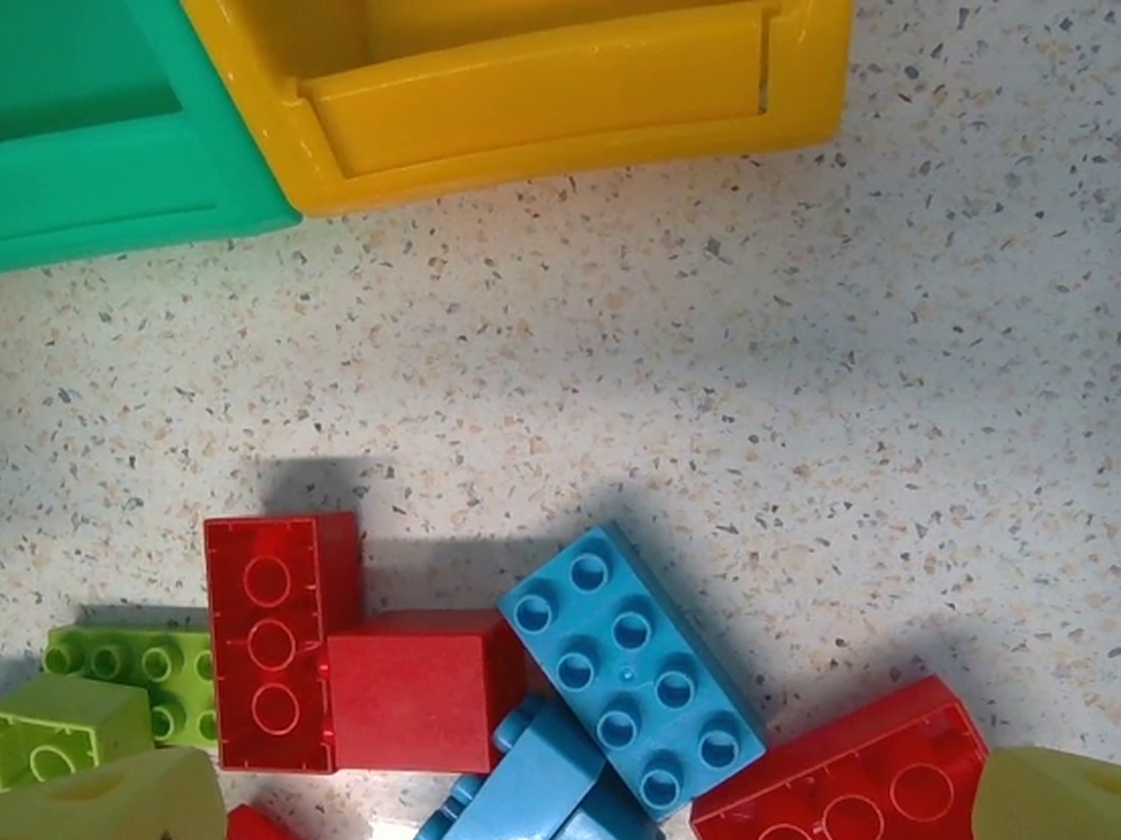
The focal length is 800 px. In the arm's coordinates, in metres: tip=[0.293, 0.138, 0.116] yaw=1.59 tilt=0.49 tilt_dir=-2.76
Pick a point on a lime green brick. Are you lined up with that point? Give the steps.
Lime green brick: pixel (57, 727)
Going straight down, the gripper lands at: (666, 644)
Error right in the picture: about -0.147 m
Error up in the picture: about -0.021 m
Picture right, in the arm's axes = (cos(yaw), sin(yaw)) = (cos(1.59), sin(1.59)) = (-0.019, 1.000)
Picture up, in the arm's axes = (-sin(yaw), cos(yaw)) = (-1.000, -0.019)
Move = error right * picture right + error up * picture up = -0.147 * (-0.019, 1.000) + (-0.021) * (-1.000, -0.019) = (0.024, -0.147) m
Target = tip + move = (0.293, 0.138) + (0.024, -0.147) = (0.317, -0.009) m
Length of the move = sqrt(0.024^2 + (-0.147)^2) = 0.149 m
Lined up (within 0.02 m)? 0.149 >= 0.02, so no
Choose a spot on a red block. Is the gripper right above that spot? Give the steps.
Red block: pixel (852, 810)
Going straight down, the gripper lands at: (666, 644)
Error right in the picture: about 0.040 m
Error up in the picture: about -0.036 m
Picture right, in the arm's axes = (cos(yaw), sin(yaw)) = (cos(1.59), sin(1.59)) = (-0.019, 1.000)
Picture up, in the arm's axes = (-sin(yaw), cos(yaw)) = (-1.000, -0.019)
Move = error right * picture right + error up * picture up = 0.040 * (-0.019, 1.000) + (-0.036) * (-1.000, -0.019) = (0.035, 0.041) m
Target = tip + move = (0.293, 0.138) + (0.035, 0.041) = (0.328, 0.179) m
Length of the move = sqrt(0.035^2 + 0.041^2) = 0.054 m
Lined up (within 0.02 m)? 0.054 >= 0.02, so no
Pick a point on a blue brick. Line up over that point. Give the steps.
Blue brick: pixel (591, 616)
Going straight down, the gripper lands at: (666, 644)
Error right in the picture: about -0.017 m
Error up in the picture: about 0.006 m
Picture right, in the arm's axes = (cos(yaw), sin(yaw)) = (cos(1.59), sin(1.59)) = (-0.019, 1.000)
Picture up, in the arm's axes = (-sin(yaw), cos(yaw)) = (-1.000, -0.019)
Move = error right * picture right + error up * picture up = -0.017 * (-0.019, 1.000) + 0.006 * (-1.000, -0.019) = (-0.006, -0.017) m
Target = tip + move = (0.293, 0.138) + (-0.006, -0.017) = (0.287, 0.121) m
Length of the move = sqrt((-0.006)^2 + (-0.017)^2) = 0.018 m
Already lined up (within 0.02 m)? 0.018 < 0.02, so yes
